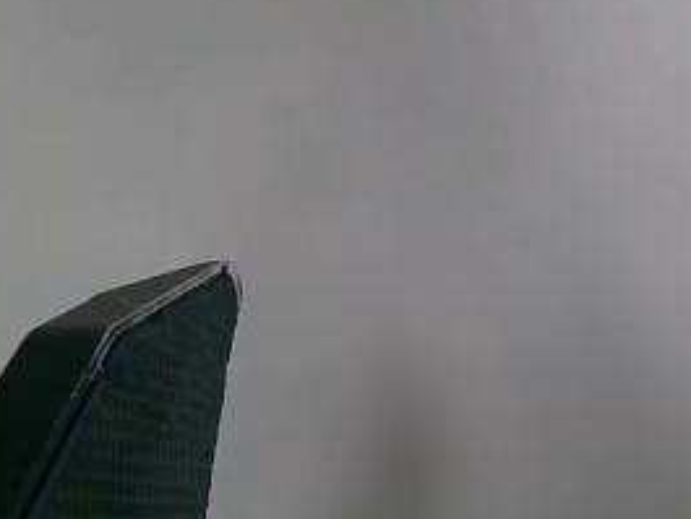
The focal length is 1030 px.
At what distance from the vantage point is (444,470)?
16.2 centimetres

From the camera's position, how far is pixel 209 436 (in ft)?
0.316

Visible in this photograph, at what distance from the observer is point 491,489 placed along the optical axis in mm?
161

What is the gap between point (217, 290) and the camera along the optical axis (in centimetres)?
10.0

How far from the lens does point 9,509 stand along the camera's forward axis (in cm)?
6.4

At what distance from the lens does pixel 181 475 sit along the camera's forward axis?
0.288ft

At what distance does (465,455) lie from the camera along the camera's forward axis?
0.164 m

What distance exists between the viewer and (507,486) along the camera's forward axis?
0.162m

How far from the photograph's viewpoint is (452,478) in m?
0.161
